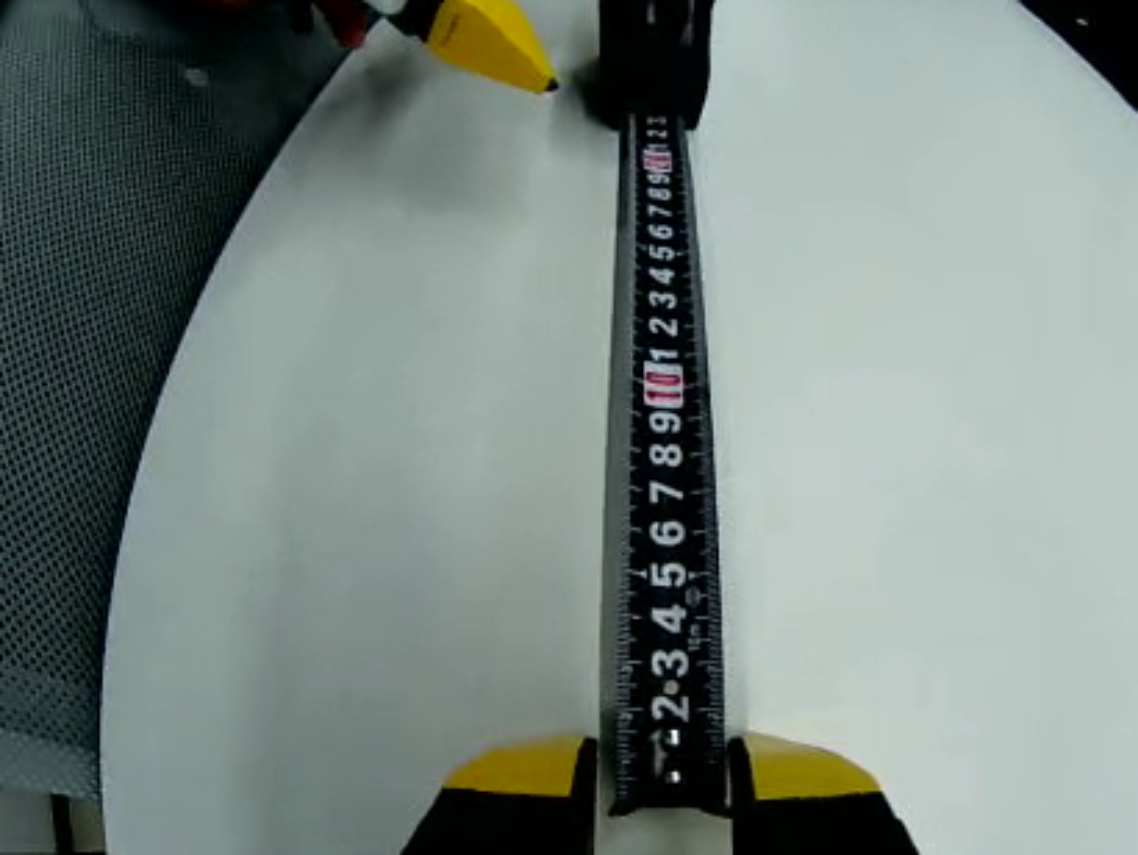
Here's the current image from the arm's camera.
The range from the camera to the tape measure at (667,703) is 11.8 centimetres.
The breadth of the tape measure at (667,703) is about 2.3 centimetres.
